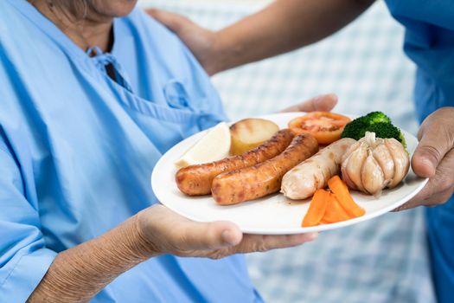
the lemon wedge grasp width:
28 mm
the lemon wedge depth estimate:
914 mm
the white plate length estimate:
235 mm
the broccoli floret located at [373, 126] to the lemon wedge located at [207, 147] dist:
168 mm
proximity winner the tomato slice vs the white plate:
the white plate
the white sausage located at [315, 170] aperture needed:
30 mm
